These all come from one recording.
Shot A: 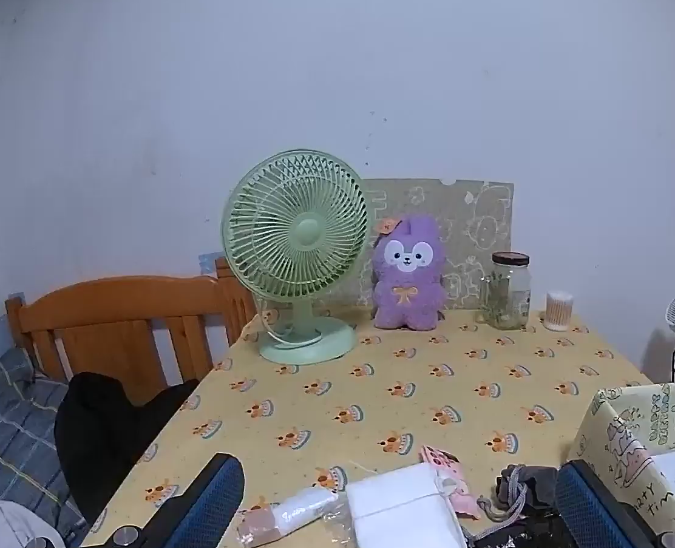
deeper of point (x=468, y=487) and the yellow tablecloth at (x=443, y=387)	the yellow tablecloth at (x=443, y=387)
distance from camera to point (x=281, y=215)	49.6 centimeters
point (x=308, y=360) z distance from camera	58.4 centimeters
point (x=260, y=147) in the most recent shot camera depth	75.8 centimeters
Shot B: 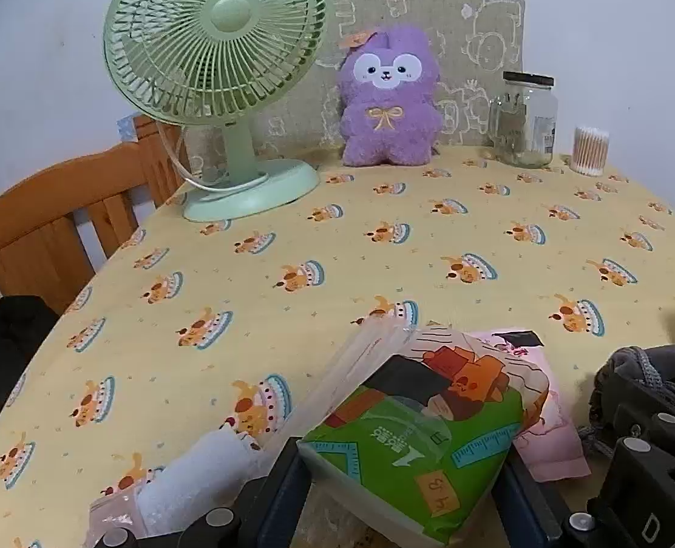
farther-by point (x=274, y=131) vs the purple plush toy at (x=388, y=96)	13.4 centimeters
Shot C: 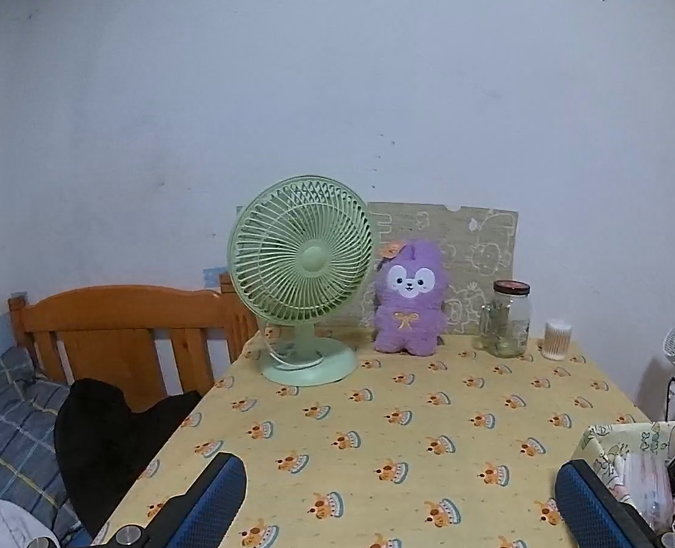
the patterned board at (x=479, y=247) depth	74.4 centimeters
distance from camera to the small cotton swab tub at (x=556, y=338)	62.8 centimeters
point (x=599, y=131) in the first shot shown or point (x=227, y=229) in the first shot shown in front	point (x=227, y=229) in the first shot shown
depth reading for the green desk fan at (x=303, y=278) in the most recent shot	50.9 centimeters
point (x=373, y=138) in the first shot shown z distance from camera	72.9 centimeters
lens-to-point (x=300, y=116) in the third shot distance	74.4 centimeters
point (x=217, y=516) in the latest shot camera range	8.2 centimeters
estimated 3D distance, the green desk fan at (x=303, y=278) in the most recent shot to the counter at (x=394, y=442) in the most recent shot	24.6 centimeters
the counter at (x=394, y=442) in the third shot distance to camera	42.5 centimeters
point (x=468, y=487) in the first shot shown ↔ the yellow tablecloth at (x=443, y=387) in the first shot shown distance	19.1 centimeters
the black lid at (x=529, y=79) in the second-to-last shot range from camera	40.7 centimeters
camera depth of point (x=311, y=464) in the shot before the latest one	9.8 centimeters
